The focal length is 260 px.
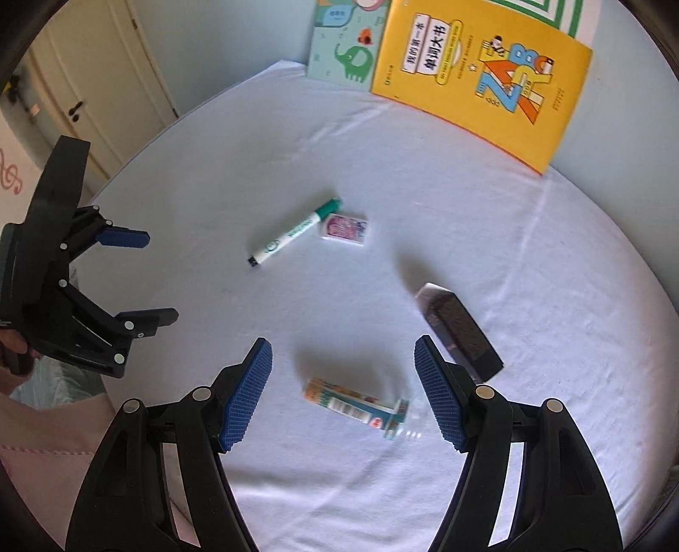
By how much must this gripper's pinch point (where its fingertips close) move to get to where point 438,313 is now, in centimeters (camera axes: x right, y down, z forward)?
(7.6, -0.9, 6.7)

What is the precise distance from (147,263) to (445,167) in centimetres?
40.7

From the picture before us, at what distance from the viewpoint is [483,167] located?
0.980 feet

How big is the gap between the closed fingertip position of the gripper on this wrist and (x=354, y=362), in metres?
0.088

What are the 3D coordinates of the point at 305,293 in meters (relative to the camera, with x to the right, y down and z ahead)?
(-0.032, 0.014, 0.241)

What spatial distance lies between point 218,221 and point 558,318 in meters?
0.405

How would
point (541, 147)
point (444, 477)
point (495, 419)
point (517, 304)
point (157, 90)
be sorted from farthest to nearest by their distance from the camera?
point (157, 90) → point (541, 147) → point (517, 304) → point (444, 477) → point (495, 419)

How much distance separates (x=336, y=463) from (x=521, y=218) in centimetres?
32.8

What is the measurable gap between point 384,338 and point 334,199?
15.4cm

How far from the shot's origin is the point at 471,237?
0.253 metres

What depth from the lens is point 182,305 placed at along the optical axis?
0.245 m

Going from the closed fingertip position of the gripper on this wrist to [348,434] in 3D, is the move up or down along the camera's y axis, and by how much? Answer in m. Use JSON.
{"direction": "down", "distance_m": 0.090}

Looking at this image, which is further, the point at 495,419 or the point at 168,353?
the point at 168,353

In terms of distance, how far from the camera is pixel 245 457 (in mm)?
179

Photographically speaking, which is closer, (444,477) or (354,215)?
(444,477)

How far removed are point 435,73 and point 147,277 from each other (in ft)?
1.690

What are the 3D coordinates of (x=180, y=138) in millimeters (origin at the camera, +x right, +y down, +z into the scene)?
(-325, -283, 404)

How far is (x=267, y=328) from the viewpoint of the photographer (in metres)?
0.229

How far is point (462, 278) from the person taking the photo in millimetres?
234

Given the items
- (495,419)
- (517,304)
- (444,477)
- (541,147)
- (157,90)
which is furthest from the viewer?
(157,90)

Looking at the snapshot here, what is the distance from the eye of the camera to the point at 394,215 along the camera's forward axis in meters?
0.271

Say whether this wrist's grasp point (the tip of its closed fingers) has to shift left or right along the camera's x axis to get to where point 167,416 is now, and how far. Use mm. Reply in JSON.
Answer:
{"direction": "left", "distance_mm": 60}

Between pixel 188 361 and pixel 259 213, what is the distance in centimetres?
18.1

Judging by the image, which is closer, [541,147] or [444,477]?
[444,477]

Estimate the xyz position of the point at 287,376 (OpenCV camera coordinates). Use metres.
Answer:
(-0.045, 0.084, 0.209)

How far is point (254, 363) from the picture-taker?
3.80 inches

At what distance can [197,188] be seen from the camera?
32.2 cm
